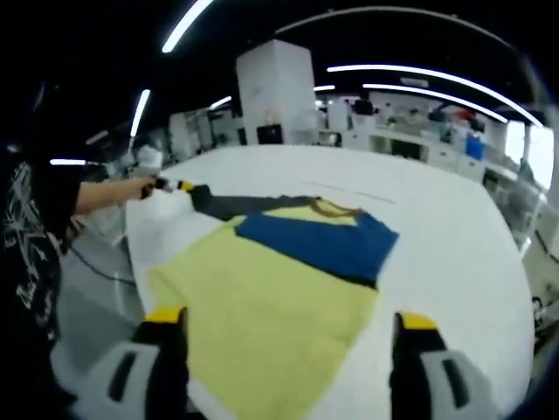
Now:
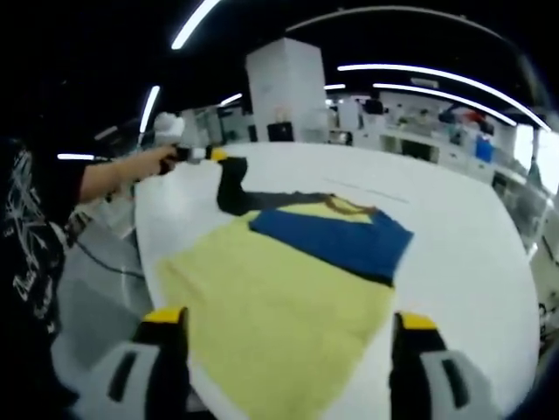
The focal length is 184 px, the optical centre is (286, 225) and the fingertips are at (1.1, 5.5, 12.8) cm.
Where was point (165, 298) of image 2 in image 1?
[155, 305]
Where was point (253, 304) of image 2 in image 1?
[239, 309]
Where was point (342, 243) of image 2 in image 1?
[327, 246]
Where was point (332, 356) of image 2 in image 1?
[316, 360]
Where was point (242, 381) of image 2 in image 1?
[230, 383]
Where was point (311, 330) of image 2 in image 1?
[295, 334]
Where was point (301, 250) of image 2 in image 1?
[286, 254]
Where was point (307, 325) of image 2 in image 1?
[291, 329]
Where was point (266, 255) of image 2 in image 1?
[252, 259]
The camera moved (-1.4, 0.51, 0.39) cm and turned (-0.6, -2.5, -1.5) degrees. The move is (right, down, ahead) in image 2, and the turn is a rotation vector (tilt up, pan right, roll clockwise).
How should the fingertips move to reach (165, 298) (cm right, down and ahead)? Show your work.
In image 1: (155, 305)
Lens distortion: too large to triangulate
Depth ≈ 24.2 cm
Right of the camera ≈ -20.2 cm
Down from the camera ≈ 12.2 cm
Offset = (right, down, depth) − fingertips = (-20.2, 12.2, 24.2) − (1.1, 5.5, 12.8) = (-21.3, 6.7, 11.4) cm
Between the fingers? no
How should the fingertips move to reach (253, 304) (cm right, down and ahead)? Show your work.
In image 1: (239, 309)
Lens distortion: small
Corrected for the turn = (239, 309) rotated by (0.6, 2.5, 1.5) degrees = (246, 305)
Disparity in x = 246 − 253 = -7 px, too small to triangulate
Depth ≈ 23.2 cm
Right of the camera ≈ -4.4 cm
Down from the camera ≈ 10.6 cm
Offset = (right, down, depth) − fingertips = (-4.4, 10.6, 23.2) − (1.1, 5.5, 12.8) = (-5.5, 5.1, 10.4) cm
Between the fingers? no
